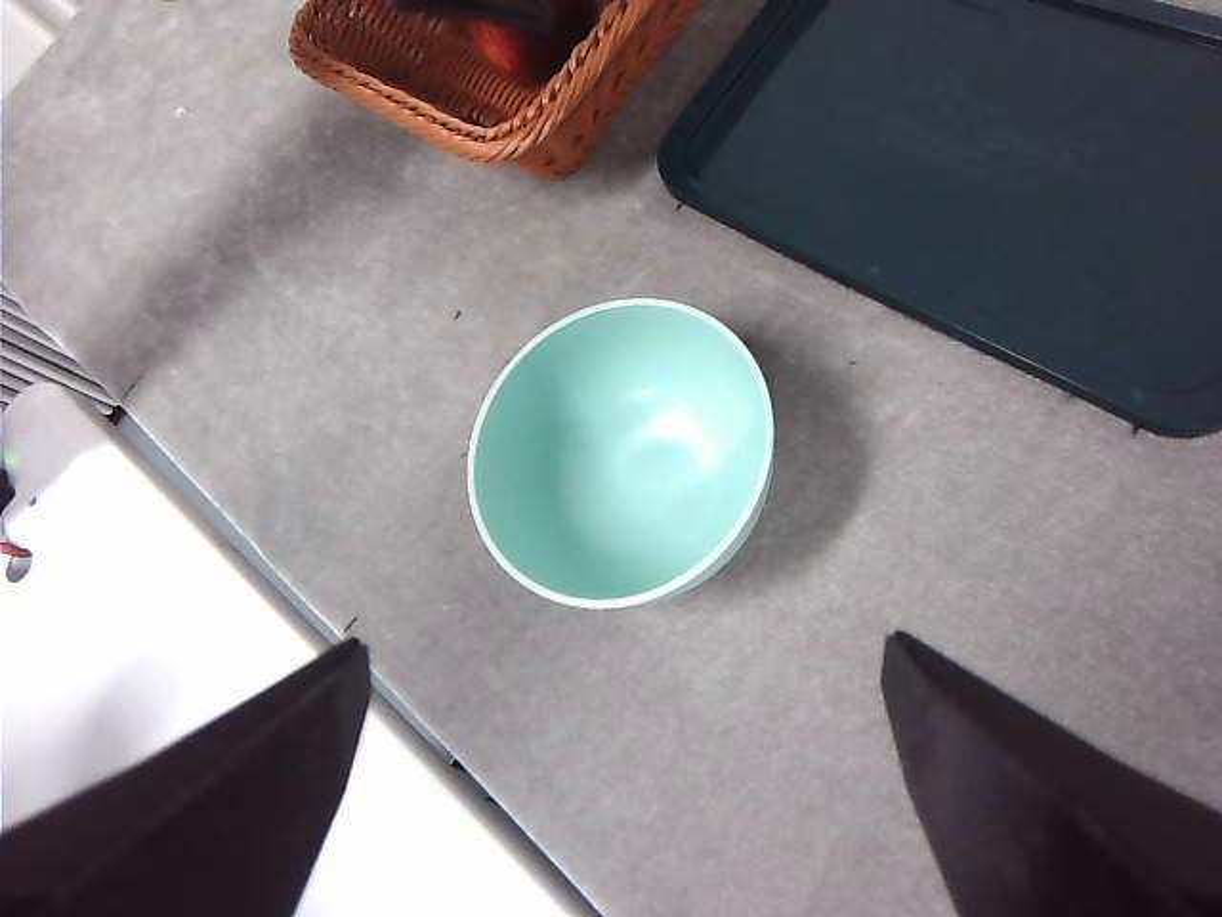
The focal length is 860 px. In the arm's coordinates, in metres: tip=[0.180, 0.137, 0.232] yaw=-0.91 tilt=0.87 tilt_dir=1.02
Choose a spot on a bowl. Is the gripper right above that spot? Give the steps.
Bowl: at (621, 449)
Where the gripper would land: (849, 777)
Gap right in the picture ≈ -0.081 m
Gap up in the picture ≈ 0.132 m
Picture right, in the arm's axes = (cos(yaw), sin(yaw)) = (cos(-0.91), sin(-0.91)) = (0.614, -0.790)
Picture up, in the arm's axes = (-sin(yaw), cos(yaw)) = (0.790, 0.614)
Move = gap right × picture right + gap up × picture up = -0.081 × (0.614, -0.790) + 0.132 × (0.790, 0.614) = (0.055, 0.145) m
Goal = tip + move = (0.180, 0.137) + (0.055, 0.145) = (0.235, 0.282) m
Length of the move = √(0.055² + 0.145²) = 0.155 m
Lined up (within 0.02 m)? 0.155 ≥ 0.02, so no
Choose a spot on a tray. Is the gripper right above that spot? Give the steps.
Tray: at (993, 172)
Where the gripper would land: (849, 777)
Gap right in the picture ≈ 0.081 m
Gap up in the picture ≈ 0.232 m
Picture right, in the arm's axes = (cos(yaw), sin(yaw)) = (cos(-0.91), sin(-0.91)) = (0.614, -0.790)
Picture up, in the arm's axes = (-sin(yaw), cos(yaw)) = (0.790, 0.614)
Move = gap right × picture right + gap up × picture up = 0.081 × (0.614, -0.790) + 0.232 × (0.790, 0.614) = (0.233, 0.078) m
Goal = tip + move = (0.180, 0.137) + (0.233, 0.078) = (0.413, 0.215) m
Length of the move = √(0.233² + 0.078²) = 0.246 m
Lined up (within 0.02 m)? 0.246 ≥ 0.02, so no
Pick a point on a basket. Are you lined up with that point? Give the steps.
Basket: at (480, 65)
Where the gripper would land: (849, 777)
Gap right in the picture ≈ -0.161 m
Gap up in the picture ≈ 0.370 m
Picture right, in the arm's axes = (cos(yaw), sin(yaw)) = (cos(-0.91), sin(-0.91)) = (0.614, -0.790)
Picture up, in the arm's axes = (-sin(yaw), cos(yaw)) = (0.790, 0.614)
Move = gap right × picture right + gap up × picture up = -0.161 × (0.614, -0.790) + 0.370 × (0.790, 0.614) = (0.193, 0.354) m
Goal = tip + move = (0.180, 0.137) + (0.193, 0.354) = (0.373, 0.491) m
Length of the move = √(0.193² + 0.354²) = 0.403 m
Lined up (within 0.02 m)? 0.403 ≥ 0.02, so no
